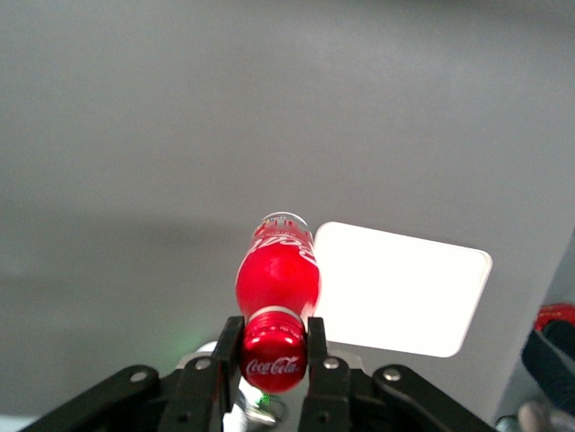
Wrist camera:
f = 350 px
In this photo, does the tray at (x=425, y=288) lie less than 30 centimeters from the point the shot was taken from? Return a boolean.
false

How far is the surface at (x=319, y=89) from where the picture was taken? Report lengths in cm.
62.9 centimeters

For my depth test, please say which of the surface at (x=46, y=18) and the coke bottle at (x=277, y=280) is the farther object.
the surface at (x=46, y=18)

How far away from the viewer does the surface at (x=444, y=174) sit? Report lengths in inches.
26.8 inches

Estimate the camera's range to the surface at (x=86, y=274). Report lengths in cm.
70.6 centimeters

